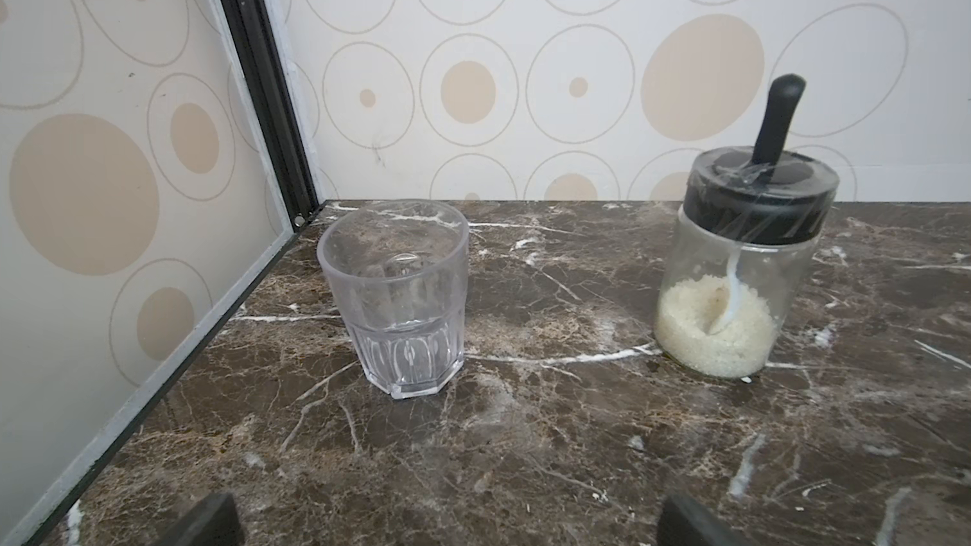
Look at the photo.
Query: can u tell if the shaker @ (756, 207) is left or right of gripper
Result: I'm going with right.
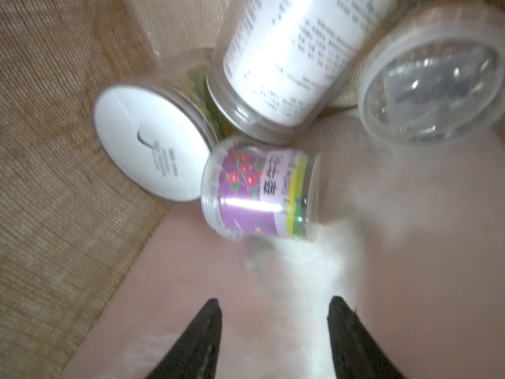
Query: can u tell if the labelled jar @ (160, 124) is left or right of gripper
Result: I'm going with left.
